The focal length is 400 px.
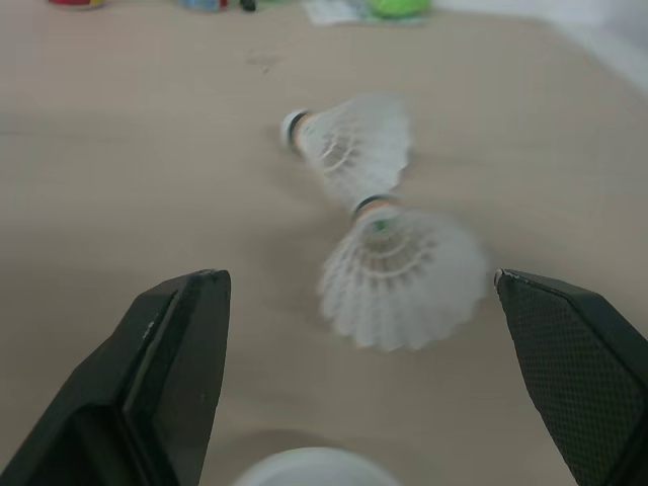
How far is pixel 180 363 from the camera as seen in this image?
6.5 centimetres

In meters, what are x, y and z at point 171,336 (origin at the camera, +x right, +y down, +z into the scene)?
(-0.025, 0.015, 0.065)

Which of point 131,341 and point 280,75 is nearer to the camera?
point 131,341

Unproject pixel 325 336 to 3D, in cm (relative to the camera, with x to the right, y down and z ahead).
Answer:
(0.0, 3.9, 16.9)

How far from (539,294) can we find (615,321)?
0.62 inches

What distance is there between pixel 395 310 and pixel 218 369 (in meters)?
0.096

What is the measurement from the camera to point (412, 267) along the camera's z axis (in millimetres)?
174

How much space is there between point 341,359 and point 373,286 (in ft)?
0.114

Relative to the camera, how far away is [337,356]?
0.531 ft

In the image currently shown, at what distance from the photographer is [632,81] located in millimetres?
435

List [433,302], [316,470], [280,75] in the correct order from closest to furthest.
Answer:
[316,470]
[433,302]
[280,75]

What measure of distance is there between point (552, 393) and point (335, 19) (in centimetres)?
51.3

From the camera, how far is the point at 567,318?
7.4 cm

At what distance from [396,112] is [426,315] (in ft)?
0.441

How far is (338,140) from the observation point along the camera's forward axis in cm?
23.3

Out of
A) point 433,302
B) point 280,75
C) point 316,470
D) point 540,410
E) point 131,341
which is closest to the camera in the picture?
point 131,341

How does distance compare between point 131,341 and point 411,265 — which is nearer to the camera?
point 131,341

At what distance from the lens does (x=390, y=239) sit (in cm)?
18.1

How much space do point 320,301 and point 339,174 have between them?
0.082 meters

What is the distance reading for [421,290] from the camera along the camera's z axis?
169 millimetres

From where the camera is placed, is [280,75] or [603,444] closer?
[603,444]

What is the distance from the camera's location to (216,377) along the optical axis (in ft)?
0.282

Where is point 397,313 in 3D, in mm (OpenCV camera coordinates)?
(30, 28, 167)
